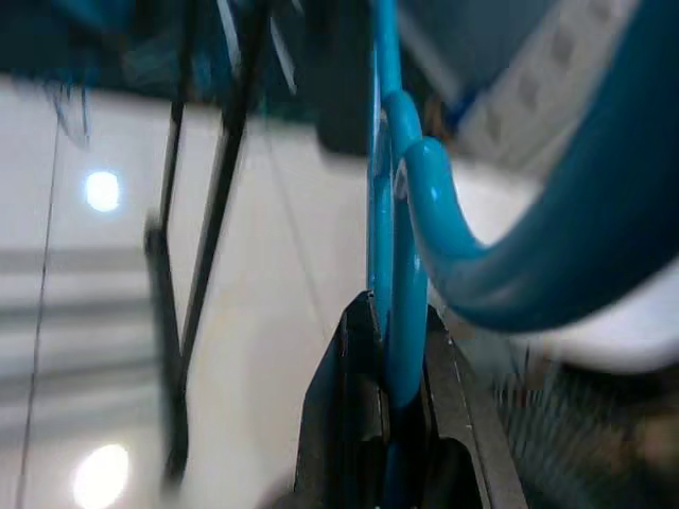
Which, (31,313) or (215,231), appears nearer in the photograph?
(215,231)

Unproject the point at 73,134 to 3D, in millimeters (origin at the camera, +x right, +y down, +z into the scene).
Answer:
(-584, -252, 938)

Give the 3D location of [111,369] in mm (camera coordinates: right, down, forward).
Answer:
(-386, 204, 723)

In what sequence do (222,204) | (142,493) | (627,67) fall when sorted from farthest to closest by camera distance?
(142,493)
(222,204)
(627,67)

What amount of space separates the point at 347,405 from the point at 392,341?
0.012 metres

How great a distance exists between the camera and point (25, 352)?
2.246 ft

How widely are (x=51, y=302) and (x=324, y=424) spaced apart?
840 mm

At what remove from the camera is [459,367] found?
2.90 inches

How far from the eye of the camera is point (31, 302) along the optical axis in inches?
28.72

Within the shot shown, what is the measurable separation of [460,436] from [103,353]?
802 mm

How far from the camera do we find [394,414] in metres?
0.070

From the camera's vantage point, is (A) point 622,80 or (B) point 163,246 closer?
(A) point 622,80

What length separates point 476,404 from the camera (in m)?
0.068

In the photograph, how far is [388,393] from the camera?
70 millimetres

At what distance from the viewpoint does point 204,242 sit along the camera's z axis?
17.41 inches

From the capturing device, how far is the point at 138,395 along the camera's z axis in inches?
28.03

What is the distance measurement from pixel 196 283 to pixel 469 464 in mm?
456
